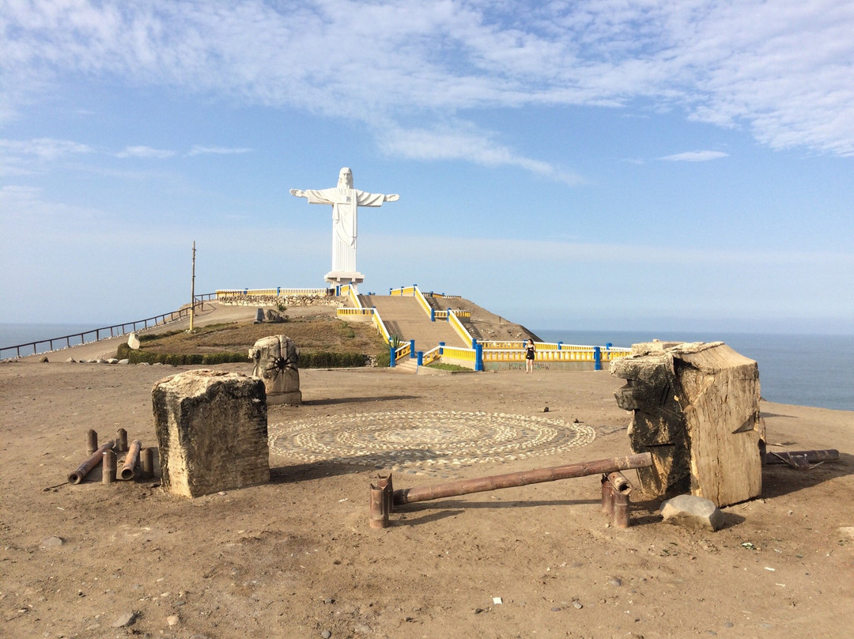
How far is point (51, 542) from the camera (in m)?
6.047
